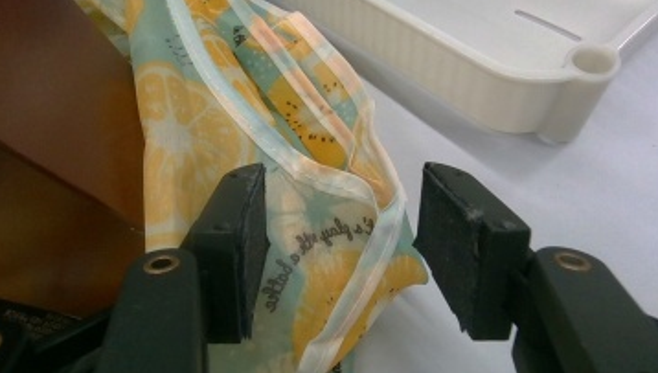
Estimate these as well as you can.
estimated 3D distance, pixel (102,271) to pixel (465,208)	9 cm
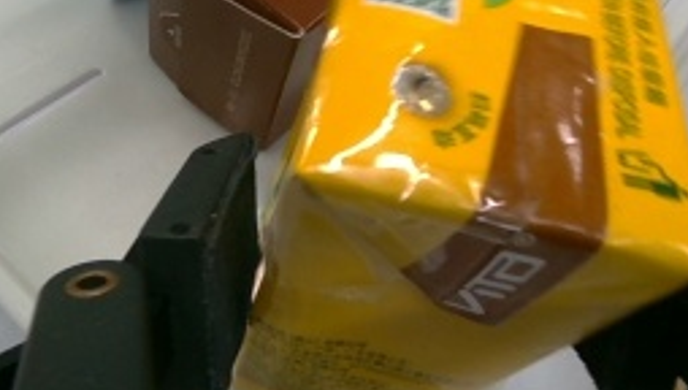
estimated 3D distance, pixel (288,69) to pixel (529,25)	8 cm
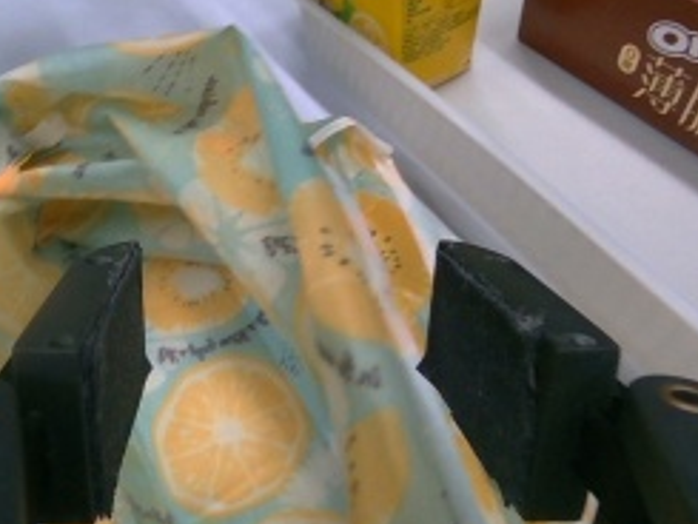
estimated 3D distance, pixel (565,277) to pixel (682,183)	7 cm
